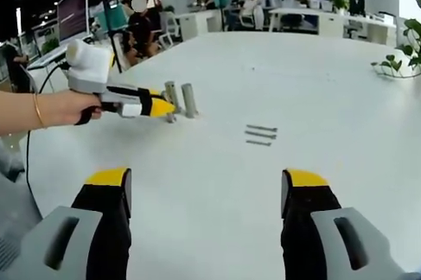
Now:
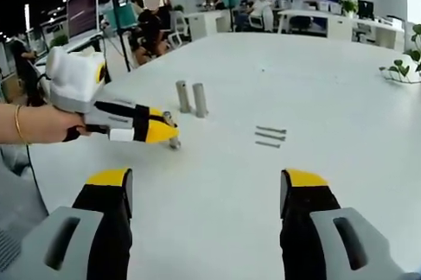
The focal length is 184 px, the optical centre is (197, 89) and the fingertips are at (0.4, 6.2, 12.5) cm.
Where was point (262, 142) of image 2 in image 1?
[253, 141]
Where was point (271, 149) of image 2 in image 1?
[262, 147]
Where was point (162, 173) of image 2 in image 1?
[157, 172]
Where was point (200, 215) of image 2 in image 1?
[194, 215]
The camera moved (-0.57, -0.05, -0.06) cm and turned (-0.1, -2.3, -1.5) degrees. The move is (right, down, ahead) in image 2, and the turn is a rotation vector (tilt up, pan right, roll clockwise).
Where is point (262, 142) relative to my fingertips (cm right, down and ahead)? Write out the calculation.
Match in image 1: (253, 141)
Lens distortion: small
Without the rotation = (253, 141) rotated by (0.1, 2.3, 1.5) degrees = (260, 143)
Shift in x = 260 - 262 = -2 px, too small to triangulate
Depth ≈ 26.0 cm
Right of the camera ≈ 10.0 cm
Down from the camera ≈ 8.1 cm
Offset = (right, down, depth) - fingertips = (10.0, 8.1, 26.0) - (0.4, 6.2, 12.5) = (9.6, 1.9, 13.5) cm
If I closed now, would that point be between the fingertips? no
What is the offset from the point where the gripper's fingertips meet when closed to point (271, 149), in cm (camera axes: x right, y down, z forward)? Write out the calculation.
Match in image 1: (262, 147)
Lens distortion: too large to triangulate
Depth ≈ 24.6 cm
Right of the camera ≈ 11.0 cm
Down from the camera ≈ 8.8 cm
Offset = (right, down, depth) - fingertips = (11.0, 8.8, 24.6) - (0.4, 6.2, 12.5) = (10.6, 2.6, 12.1) cm
If I closed now, would that point be between the fingertips? no
